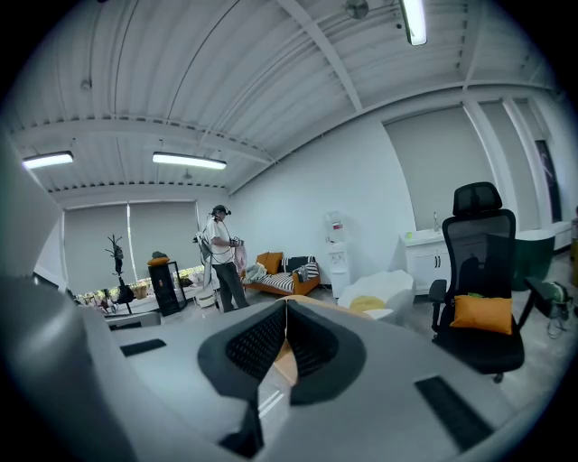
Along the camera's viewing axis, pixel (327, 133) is 1864 millimeters out.
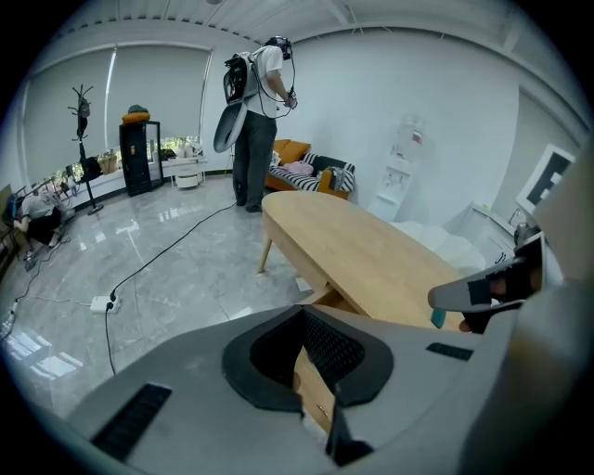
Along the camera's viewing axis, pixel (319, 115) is 1511 millimeters out.
